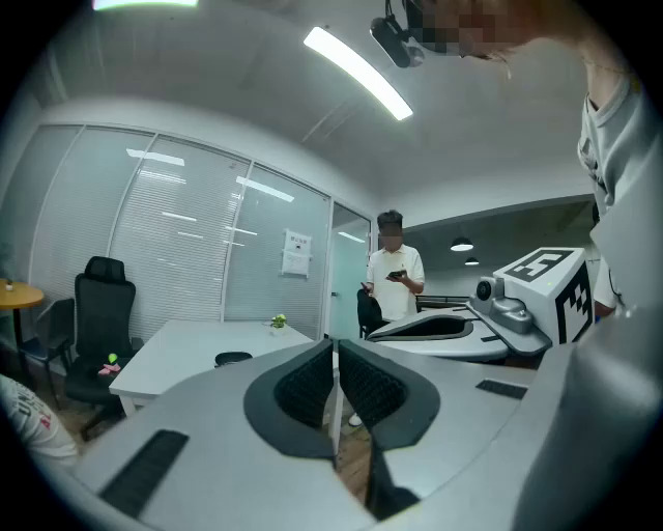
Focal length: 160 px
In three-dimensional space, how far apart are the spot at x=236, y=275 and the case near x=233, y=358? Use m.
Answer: approximately 0.9 meters
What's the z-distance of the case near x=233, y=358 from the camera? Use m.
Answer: approximately 0.6 meters
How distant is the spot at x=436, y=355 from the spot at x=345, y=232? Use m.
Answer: approximately 2.2 meters
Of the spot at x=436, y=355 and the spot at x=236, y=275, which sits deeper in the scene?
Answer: the spot at x=236, y=275
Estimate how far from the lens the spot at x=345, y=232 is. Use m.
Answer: approximately 2.3 meters
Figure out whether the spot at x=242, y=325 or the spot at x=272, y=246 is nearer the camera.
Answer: the spot at x=242, y=325
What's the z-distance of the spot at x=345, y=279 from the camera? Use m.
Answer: approximately 2.2 meters
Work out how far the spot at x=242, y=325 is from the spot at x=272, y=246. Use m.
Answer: approximately 0.8 meters
